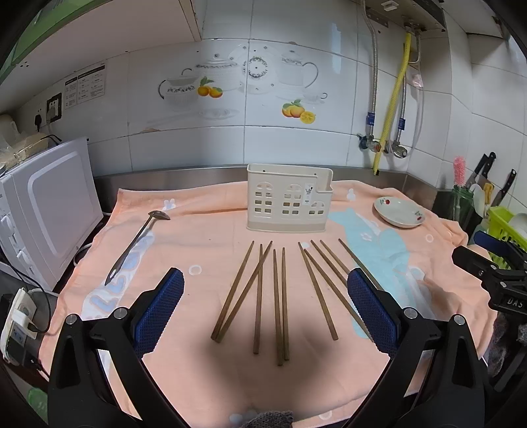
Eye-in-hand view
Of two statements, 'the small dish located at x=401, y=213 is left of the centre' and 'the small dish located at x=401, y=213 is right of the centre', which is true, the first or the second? The second
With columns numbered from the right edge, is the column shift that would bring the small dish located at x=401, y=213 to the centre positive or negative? Positive
